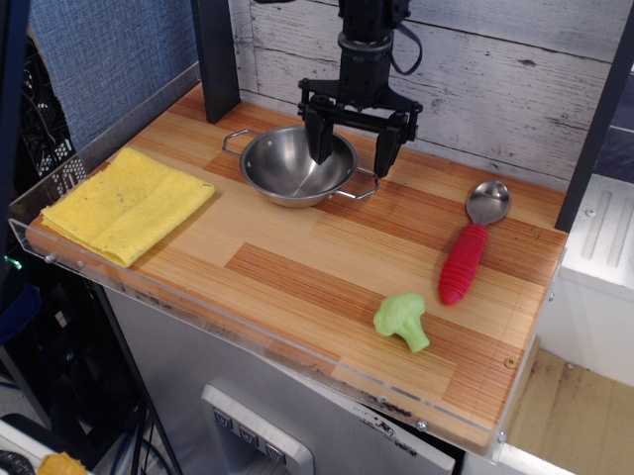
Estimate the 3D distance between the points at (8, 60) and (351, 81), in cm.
33.0
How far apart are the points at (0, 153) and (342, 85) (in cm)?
33.4
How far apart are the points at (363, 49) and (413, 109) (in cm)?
6.2
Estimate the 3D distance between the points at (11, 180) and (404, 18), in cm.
34.9
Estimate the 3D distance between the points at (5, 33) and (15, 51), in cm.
0.6
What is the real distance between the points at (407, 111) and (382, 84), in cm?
3.6
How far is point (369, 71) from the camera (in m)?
0.45
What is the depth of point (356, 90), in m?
0.46
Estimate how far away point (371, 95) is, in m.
0.46
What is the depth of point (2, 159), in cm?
16.3
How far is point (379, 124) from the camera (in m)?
0.48
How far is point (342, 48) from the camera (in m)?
0.44
